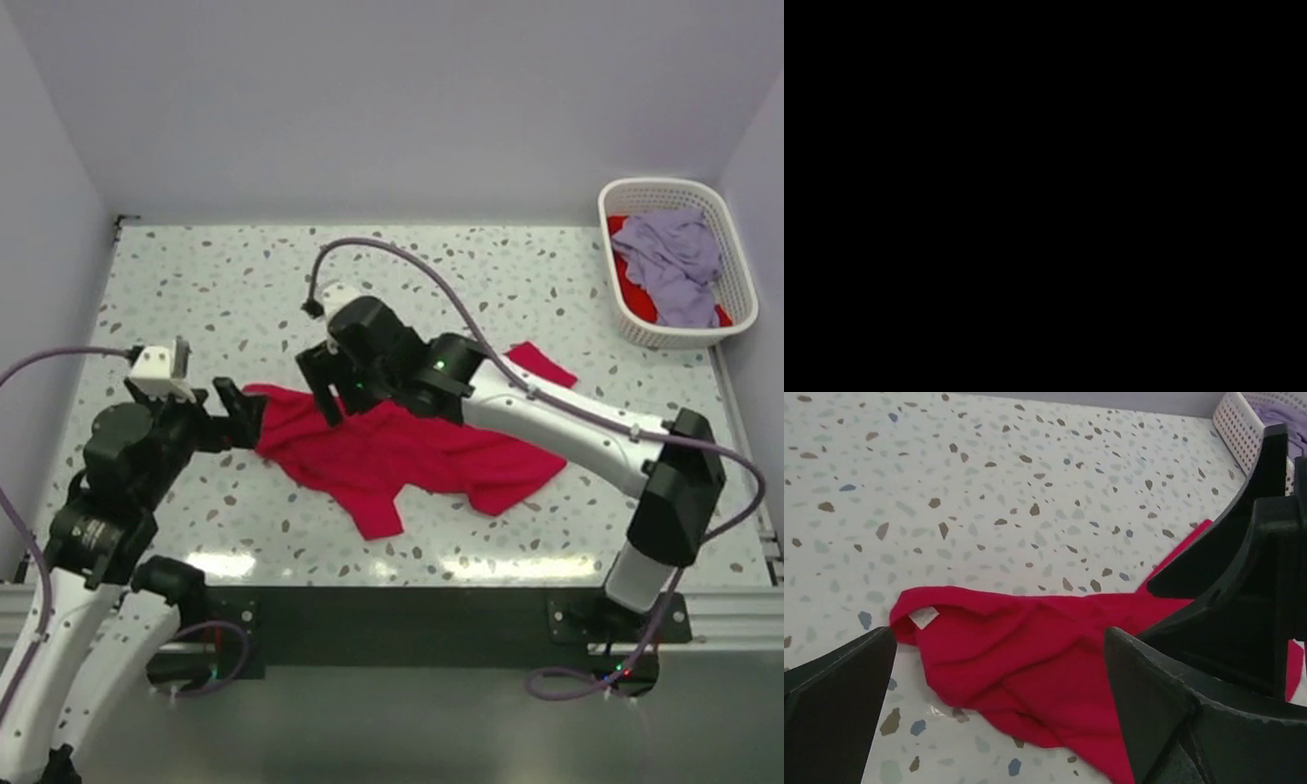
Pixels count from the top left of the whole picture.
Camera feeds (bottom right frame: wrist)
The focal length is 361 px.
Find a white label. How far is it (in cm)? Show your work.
Location: (924, 618)
Edges: (915, 623), (932, 607)
Apparent size = sqrt((932 - 915)^2 + (623 - 607)^2) = 23 px
Actual size: about 2.4 cm
Distance from the camera = focal length * actual size / apparent size = 361 * 2.4 / 23 = 37.7 cm
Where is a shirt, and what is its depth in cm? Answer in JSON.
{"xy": [1030, 665], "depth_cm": 35.7}
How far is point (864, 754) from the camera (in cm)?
11.7
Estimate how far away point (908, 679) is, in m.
0.36
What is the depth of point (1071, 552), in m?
0.49
